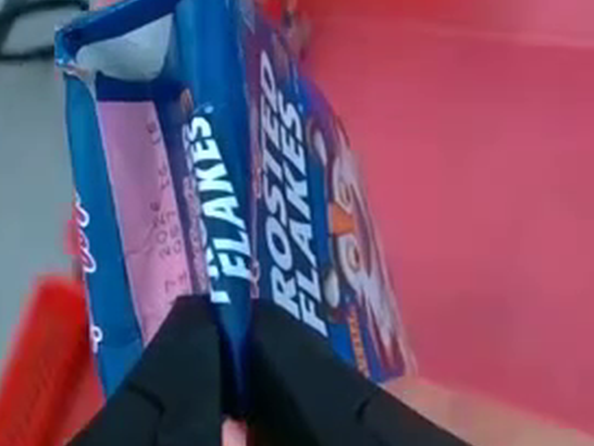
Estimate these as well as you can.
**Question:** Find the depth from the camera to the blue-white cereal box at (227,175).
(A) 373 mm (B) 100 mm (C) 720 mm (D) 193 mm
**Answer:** (B)

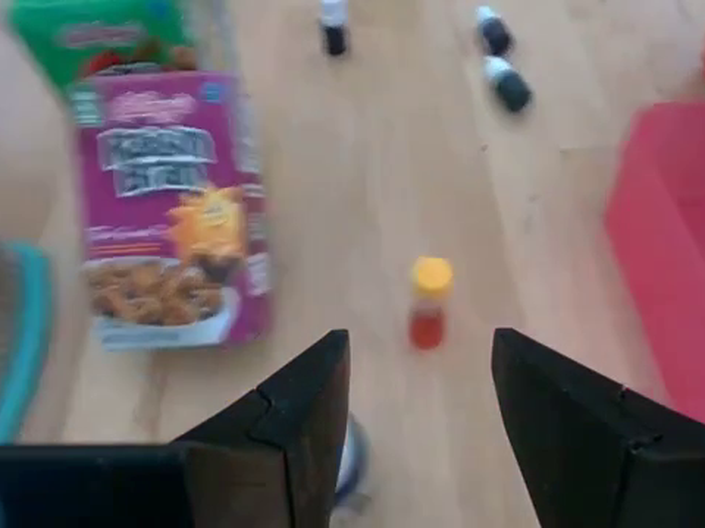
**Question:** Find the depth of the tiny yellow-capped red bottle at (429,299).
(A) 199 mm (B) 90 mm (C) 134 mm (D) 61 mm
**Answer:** (A)

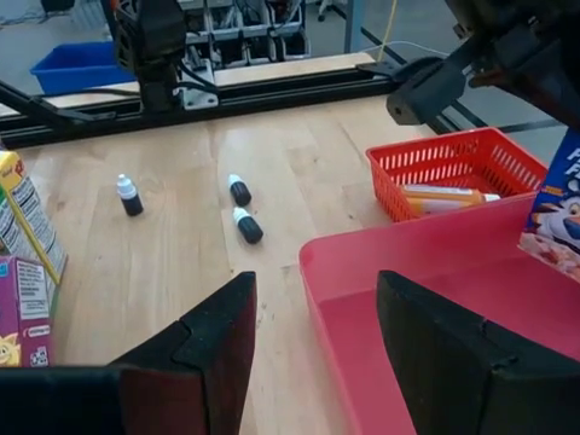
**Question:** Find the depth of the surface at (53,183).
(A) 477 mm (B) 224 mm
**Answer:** (A)

